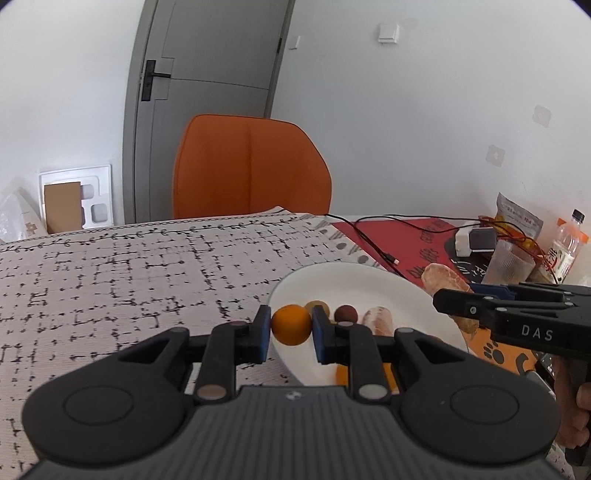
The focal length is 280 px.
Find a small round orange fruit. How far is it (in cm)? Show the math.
Position in the image: (290, 322)
Edge pixels: (286, 305), (296, 345)
Span in pixels = sqrt((296 - 286)**2 + (345 - 305)**2) = 41 px
Physical span ~ 2.1 cm
Depth = focal length * physical span / span in pixels = 280 * 2.1 / 41 = 14.3 cm
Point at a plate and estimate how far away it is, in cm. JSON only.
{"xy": [337, 284], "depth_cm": 30.7}
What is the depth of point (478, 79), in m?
0.573
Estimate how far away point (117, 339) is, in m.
0.197
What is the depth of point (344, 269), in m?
0.317
